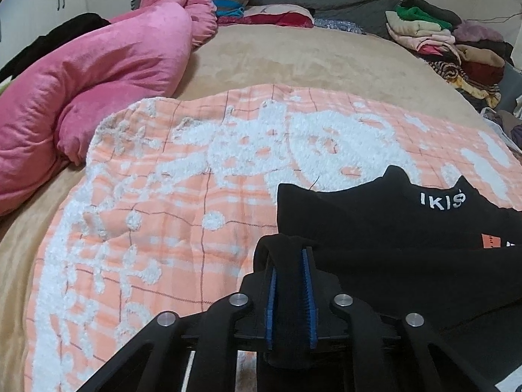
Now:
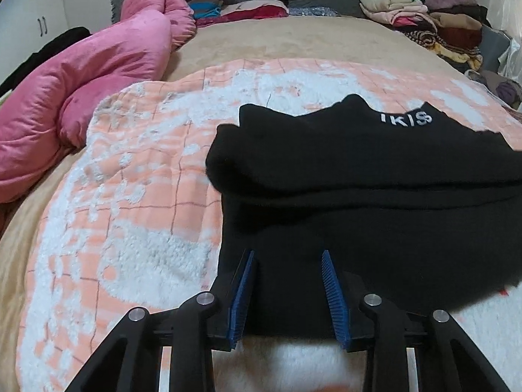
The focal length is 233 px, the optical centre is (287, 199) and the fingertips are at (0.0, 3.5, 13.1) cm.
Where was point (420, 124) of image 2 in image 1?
[455, 207]
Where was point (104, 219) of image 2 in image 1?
[113, 295]
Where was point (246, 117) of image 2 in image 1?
[285, 200]
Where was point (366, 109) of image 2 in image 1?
[407, 187]
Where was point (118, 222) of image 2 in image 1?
[132, 306]
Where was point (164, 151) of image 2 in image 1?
[180, 216]
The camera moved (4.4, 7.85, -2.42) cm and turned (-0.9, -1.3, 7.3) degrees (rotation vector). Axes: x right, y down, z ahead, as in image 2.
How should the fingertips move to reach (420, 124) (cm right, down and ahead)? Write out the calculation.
Same point in image 1: (455, 207)
Lens distortion: too large to triangulate
Estimated depth ≈ 26.0 cm
Right of the camera ≈ 17.5 cm
Down from the camera ≈ -9.9 cm
From the fingertips = (right, down, depth) − fingertips = (17.5, -9.9, 26.0) − (0.0, 3.5, 13.1) = (17.5, -13.4, 12.9) cm
Would the fingertips close on that exact spot? no
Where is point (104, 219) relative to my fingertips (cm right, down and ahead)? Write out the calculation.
Same point in image 1: (113, 295)
Lens distortion: too large to triangulate
Estimated depth ≈ 17.4 cm
Right of the camera ≈ -17.9 cm
Down from the camera ≈ 1.9 cm
From the fingertips = (right, down, depth) − fingertips = (-17.9, 1.9, 17.4) − (0.0, 3.5, 13.1) = (-17.9, -1.6, 4.3) cm
Would the fingertips close on that exact spot? no
